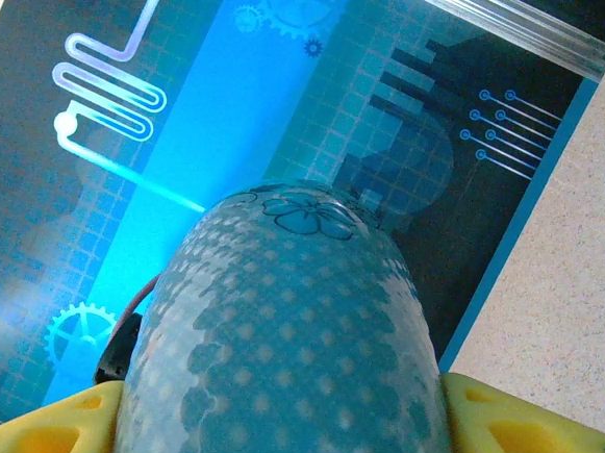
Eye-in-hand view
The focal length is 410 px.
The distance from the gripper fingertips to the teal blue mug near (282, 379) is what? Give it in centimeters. 2.9 centimeters
